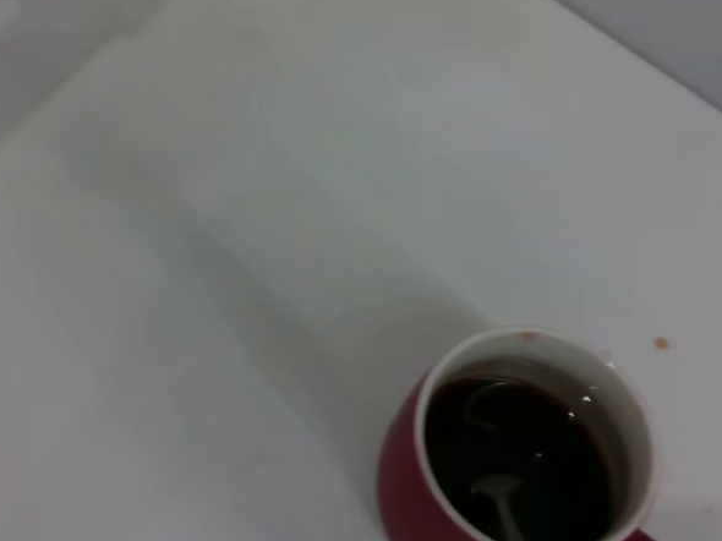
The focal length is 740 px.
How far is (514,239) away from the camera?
0.382 m

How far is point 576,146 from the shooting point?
0.417 m

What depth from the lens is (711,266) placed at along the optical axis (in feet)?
1.252

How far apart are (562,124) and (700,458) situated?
19.5 centimetres

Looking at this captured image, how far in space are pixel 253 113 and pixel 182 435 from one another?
0.607 ft

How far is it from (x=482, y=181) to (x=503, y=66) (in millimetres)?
89

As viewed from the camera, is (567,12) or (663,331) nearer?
(663,331)

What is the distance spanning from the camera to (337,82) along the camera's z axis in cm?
42.9

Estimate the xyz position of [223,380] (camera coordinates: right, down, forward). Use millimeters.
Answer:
(-61, 49, 331)

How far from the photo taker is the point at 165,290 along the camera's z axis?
352 millimetres

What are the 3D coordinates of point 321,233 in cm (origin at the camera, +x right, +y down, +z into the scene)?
(-2.0, -1.9, 37.5)

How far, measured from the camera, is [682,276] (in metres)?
0.377

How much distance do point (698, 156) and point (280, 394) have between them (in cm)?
27.0

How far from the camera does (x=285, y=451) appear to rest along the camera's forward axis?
1.039ft

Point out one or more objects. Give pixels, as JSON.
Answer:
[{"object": "pink spoon", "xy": [502, 512]}, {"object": "cup", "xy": [400, 493]}]

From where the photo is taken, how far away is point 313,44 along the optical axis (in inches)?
17.44
